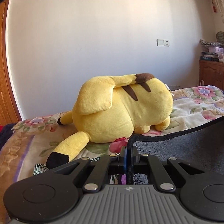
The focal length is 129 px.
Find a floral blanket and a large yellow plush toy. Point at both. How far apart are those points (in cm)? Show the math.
Floral blanket: pixel (197, 101), depth ≈ 70.6 cm
Large yellow plush toy: pixel (125, 107), depth ≈ 43.7 cm
Gap in the image plane ≈ 43.4 cm
Depth gap = 70.6 - 43.7 = 26.9 cm
Straight-line distance = √(gap in the image plane² + depth gap²) = √(43.4² + 26.9²) = 51.1 cm
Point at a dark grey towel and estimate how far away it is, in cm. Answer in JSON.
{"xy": [194, 146], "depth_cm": 20.8}
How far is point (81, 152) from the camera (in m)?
0.383
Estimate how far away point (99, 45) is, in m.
1.178
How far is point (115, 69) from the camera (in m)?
1.342
